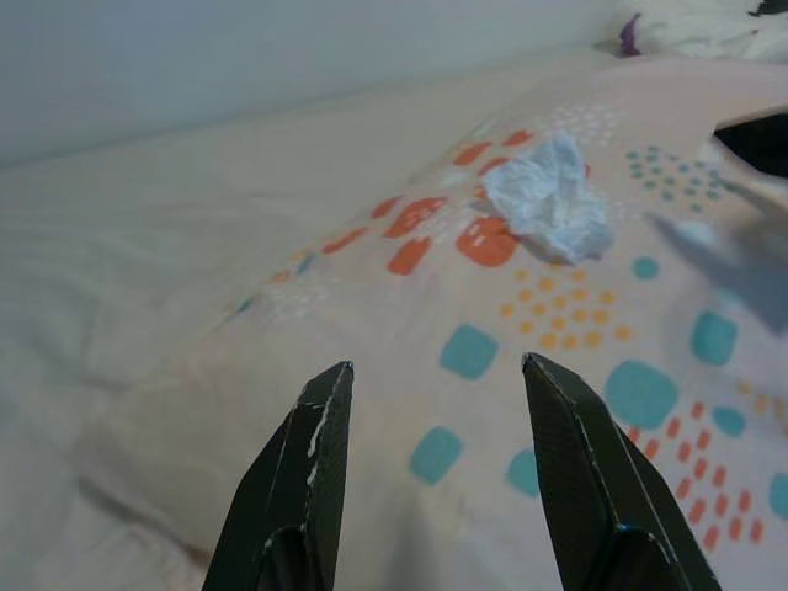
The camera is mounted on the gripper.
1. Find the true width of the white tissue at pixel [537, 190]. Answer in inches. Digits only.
1.7
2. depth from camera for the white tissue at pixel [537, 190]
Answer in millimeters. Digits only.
263
